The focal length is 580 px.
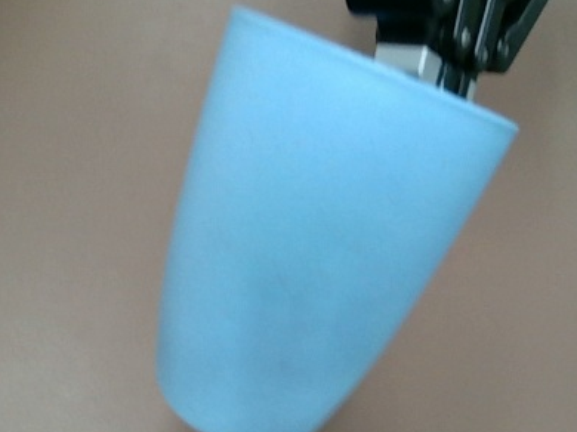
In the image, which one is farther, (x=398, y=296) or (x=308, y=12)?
(x=308, y=12)

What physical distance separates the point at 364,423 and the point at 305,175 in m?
0.376

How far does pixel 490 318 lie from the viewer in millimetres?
547

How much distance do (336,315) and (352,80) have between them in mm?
75

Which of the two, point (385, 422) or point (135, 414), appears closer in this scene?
point (135, 414)

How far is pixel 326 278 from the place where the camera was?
0.582 feet

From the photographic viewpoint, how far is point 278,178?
16.7 cm

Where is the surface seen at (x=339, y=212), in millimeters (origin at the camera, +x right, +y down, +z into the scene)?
(15, -1, 166)

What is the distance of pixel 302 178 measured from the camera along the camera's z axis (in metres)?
0.165

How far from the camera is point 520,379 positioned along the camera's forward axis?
0.533 m

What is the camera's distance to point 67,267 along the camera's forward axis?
466 mm

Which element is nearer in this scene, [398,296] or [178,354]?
[398,296]

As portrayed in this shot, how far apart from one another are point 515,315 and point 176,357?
1.426 feet

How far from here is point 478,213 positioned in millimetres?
585

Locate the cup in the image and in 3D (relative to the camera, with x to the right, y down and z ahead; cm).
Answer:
[314, 274], at (0.8, 1.8, 17.7)

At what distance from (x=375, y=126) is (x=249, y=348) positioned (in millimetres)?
87

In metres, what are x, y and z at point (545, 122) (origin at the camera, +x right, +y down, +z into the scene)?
(0.290, -0.106, 0.651)

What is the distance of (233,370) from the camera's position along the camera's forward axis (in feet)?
0.648
